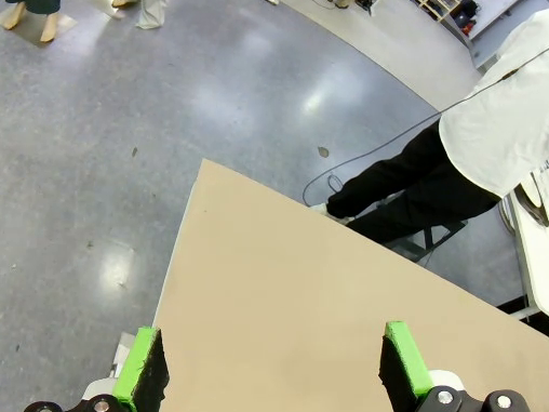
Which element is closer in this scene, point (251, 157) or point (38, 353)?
point (38, 353)

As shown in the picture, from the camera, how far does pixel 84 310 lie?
3.585 ft

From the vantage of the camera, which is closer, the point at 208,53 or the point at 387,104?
the point at 208,53

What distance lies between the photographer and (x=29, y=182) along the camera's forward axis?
3.846 feet

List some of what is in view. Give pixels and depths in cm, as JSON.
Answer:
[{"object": "bench", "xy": [289, 319], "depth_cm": 49.1}]

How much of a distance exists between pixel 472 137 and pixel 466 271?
185.1cm

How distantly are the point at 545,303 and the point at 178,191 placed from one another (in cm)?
140.5

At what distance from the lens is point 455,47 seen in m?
5.821

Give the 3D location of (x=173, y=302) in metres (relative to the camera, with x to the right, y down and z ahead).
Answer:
(-0.113, 0.107, 0.420)

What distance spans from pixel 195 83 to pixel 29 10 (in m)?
0.905

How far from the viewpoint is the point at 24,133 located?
123.9cm

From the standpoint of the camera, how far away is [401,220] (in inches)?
49.13

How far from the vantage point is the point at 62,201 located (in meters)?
1.211

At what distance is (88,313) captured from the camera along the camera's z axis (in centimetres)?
109.3

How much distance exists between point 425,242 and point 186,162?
144.3 cm

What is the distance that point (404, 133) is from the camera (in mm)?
2848

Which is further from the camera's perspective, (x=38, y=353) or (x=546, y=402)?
(x=38, y=353)

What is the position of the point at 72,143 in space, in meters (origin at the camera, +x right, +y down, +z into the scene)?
(-0.757, -0.244, 1.334)
